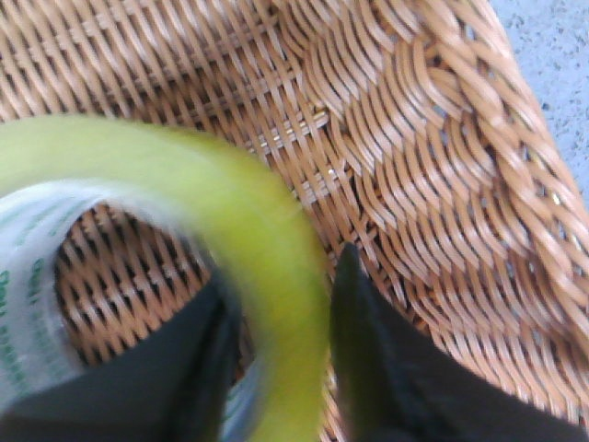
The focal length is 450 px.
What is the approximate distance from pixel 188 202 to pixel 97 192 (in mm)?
19

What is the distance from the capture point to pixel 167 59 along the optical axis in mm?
165

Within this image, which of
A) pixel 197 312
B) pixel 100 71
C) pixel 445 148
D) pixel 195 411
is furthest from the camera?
pixel 100 71

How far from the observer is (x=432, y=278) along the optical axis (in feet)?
0.48

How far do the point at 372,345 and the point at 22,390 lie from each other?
0.12 metres

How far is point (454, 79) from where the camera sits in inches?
4.32

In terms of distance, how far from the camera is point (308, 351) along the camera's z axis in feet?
0.34

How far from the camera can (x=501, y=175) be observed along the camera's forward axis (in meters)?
0.11

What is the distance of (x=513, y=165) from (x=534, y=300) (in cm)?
3.7

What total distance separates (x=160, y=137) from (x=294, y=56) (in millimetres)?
80

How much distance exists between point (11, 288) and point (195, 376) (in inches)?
4.18

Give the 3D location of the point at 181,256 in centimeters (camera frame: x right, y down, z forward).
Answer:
(-4.2, 2.1, 16.7)

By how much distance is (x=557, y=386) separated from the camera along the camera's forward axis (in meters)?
0.12

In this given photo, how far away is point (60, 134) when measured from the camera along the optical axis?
0.312 feet

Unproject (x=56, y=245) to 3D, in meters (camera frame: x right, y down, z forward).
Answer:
(-0.086, 0.016, 0.164)

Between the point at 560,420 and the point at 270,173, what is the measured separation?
0.357 feet

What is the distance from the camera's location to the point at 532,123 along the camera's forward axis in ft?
0.35

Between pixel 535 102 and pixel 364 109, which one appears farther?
pixel 364 109

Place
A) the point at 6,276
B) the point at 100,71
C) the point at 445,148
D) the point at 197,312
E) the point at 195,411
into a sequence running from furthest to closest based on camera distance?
the point at 100,71
the point at 6,276
the point at 445,148
the point at 197,312
the point at 195,411

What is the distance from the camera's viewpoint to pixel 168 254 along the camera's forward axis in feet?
0.55

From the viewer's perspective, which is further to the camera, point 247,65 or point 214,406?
point 247,65

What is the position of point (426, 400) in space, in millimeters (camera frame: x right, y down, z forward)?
(20, 30, 68)

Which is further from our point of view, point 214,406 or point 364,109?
point 364,109
